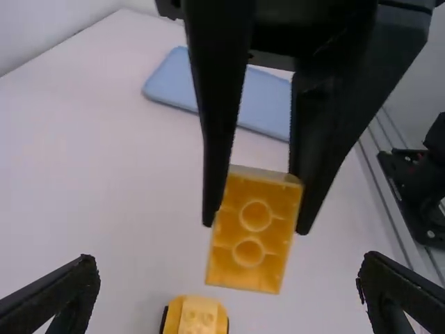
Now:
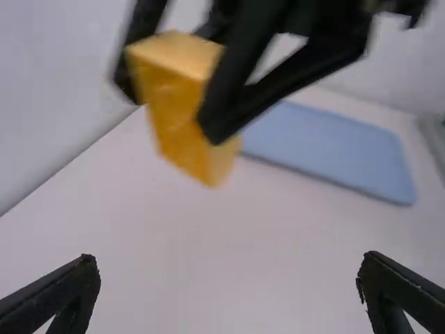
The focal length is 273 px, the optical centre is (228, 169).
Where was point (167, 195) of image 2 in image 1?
[75, 143]
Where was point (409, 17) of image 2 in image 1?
moved
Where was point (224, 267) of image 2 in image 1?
[139, 209]
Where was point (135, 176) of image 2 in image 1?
[37, 124]
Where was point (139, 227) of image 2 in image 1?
[40, 175]
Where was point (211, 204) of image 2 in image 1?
[126, 151]
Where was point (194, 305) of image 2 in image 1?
[104, 246]
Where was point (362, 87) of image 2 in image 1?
hidden
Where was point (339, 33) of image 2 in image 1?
moved
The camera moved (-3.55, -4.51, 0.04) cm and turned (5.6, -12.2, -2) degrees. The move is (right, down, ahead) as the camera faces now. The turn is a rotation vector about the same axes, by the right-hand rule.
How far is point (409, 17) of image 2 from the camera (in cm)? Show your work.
Same point in image 1: it moved, so can't triangulate
Depth: about 10.9 cm
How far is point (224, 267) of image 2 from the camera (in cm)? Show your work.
Same point in image 1: (139, 209)
Lens distortion: small
With the camera's turn undone = (139, 209) rotated by (-5.6, 12.2, 2) degrees = (197, 232)
Disparity in y = 232 - 267 = -35 px
Pixels from centre = 232 - 169 = 63 px
Depth = (focal length * move down - pixels from centre * move ahead) / disparity = (273 * (-4.51) - 63 * 0.04) / (-35) = (-1231.23 - 2.52) / (-35) = -1233.75 / (-35) = 35.2 cm
